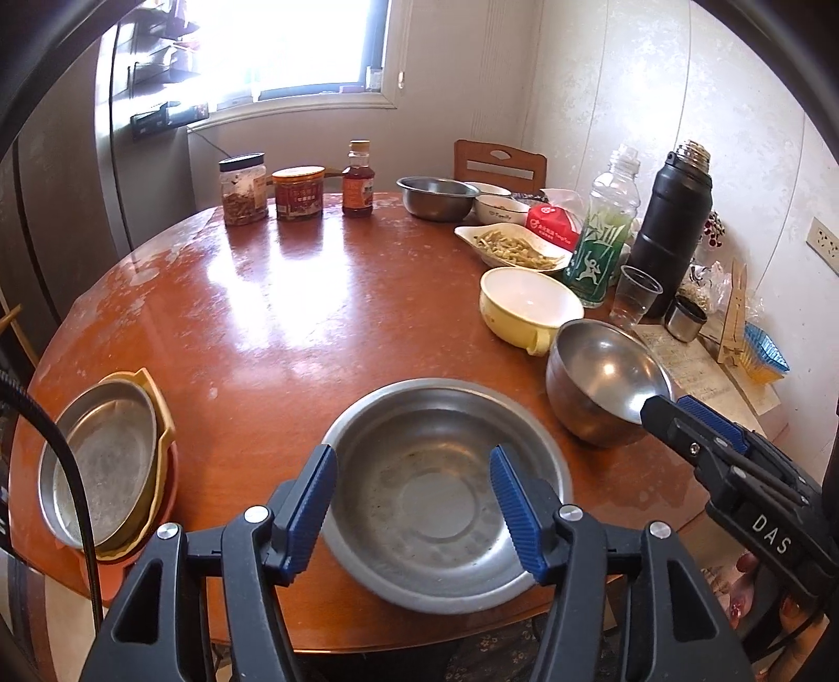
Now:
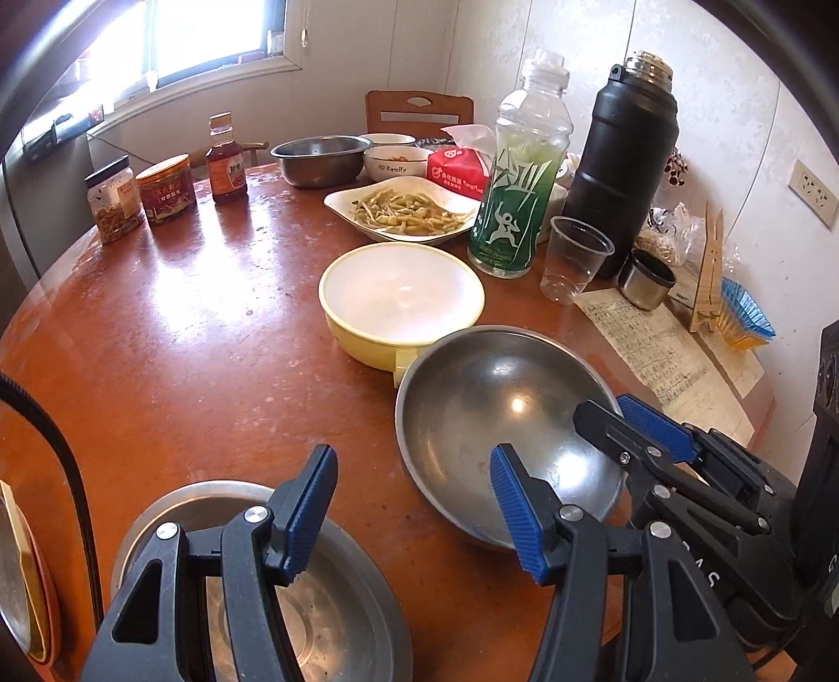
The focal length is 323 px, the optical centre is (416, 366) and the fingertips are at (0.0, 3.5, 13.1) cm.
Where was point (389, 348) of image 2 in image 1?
[533, 327]
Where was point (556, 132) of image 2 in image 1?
[628, 205]
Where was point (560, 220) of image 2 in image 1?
[627, 268]
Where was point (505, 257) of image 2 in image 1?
[588, 291]
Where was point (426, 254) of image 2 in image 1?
[542, 280]
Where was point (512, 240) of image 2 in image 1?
[594, 279]
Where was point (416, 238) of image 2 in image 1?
[529, 269]
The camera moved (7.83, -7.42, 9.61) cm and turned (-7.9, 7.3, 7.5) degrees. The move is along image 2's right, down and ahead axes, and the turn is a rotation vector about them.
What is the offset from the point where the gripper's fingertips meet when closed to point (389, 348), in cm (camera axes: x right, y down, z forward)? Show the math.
Match in image 1: (533, 327)
Lens distortion: too large to triangulate
Depth by eye ≈ 18.4 cm
Right of the camera = (x - centre x) * depth / focal length = (389 - 416) * 18.4 / 323 = -1.5 cm
Down from the camera = (y - centre y) * depth / focal length = (348 - 366) * 18.4 / 323 = -1.0 cm
From the fingertips = (right, down, depth) - fingertips = (-1.5, -1.0, 18.4) - (0.0, 3.5, 13.1) = (-1.5, -4.5, 5.3) cm
Would the fingertips close on that exact spot? no
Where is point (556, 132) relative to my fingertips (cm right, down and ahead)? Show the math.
Match in image 1: (628, 205)
Lens distortion: too large to triangulate
Depth by eye ≈ 19.3 cm
Right of the camera ≈ 11.4 cm
Down from the camera ≈ -19.0 cm
From the fingertips = (right, down, depth) - fingertips = (11.4, -19.0, 19.3) - (0.0, 3.5, 13.1) = (11.4, -22.5, 6.2) cm
Would the fingertips close on that exact spot? no
